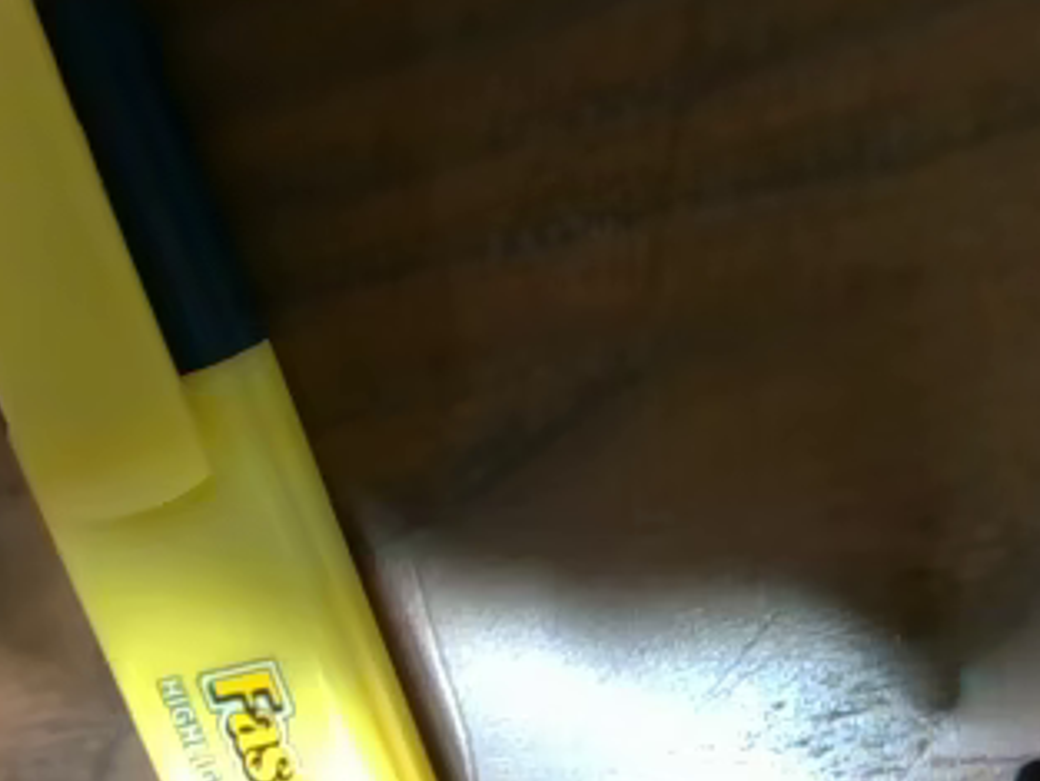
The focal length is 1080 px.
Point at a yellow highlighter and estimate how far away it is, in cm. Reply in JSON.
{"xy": [4, 68], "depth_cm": 8.2}
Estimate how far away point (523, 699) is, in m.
0.111
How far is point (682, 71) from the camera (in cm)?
9.1
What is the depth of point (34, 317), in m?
0.088
